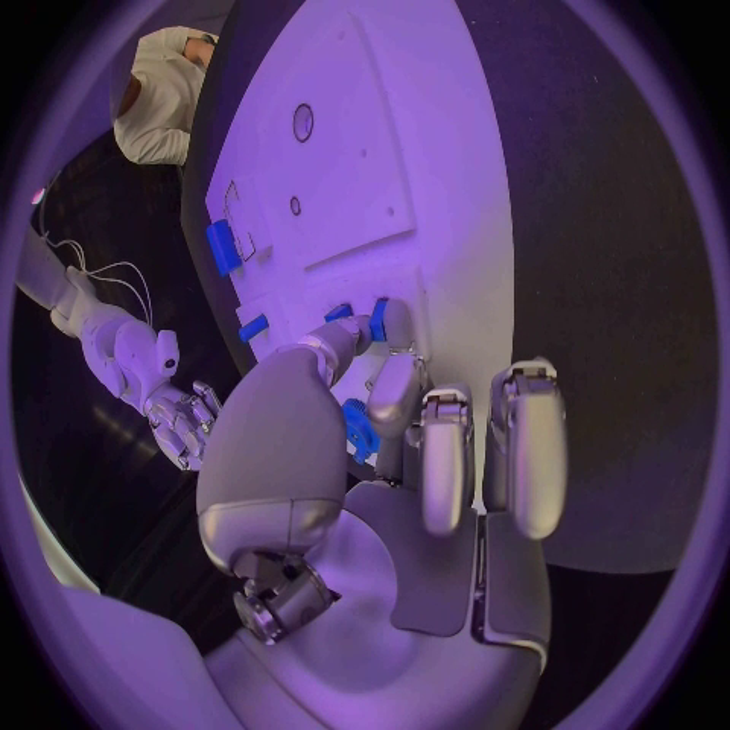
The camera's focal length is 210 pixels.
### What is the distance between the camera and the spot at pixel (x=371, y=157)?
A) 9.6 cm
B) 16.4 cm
A

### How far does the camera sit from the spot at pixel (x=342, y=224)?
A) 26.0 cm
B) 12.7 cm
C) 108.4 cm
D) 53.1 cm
B

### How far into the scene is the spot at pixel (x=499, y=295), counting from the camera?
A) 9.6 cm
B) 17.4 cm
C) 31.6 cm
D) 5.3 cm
A

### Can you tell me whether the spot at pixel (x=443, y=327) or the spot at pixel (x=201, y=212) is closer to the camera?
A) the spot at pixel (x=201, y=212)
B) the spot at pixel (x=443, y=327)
B

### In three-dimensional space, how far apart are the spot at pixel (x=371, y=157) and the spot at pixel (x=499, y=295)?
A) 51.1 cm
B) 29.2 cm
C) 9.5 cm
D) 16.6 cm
C

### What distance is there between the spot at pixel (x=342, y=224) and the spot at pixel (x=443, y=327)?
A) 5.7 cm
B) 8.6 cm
B

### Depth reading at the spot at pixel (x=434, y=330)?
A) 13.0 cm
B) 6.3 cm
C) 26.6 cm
A

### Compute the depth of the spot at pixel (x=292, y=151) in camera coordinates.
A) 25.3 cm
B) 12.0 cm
B

